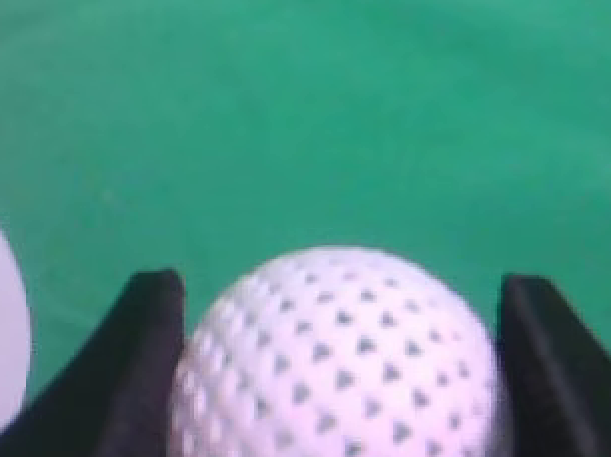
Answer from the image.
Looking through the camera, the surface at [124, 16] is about 230 millimetres away.
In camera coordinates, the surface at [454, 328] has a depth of 105 millimetres.
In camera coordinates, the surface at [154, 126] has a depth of 235 millimetres.
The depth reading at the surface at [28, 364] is 248 millimetres.
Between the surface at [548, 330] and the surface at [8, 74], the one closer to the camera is the surface at [548, 330].
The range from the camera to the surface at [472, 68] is 227 millimetres.
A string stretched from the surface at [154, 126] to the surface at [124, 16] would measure 27 millimetres.
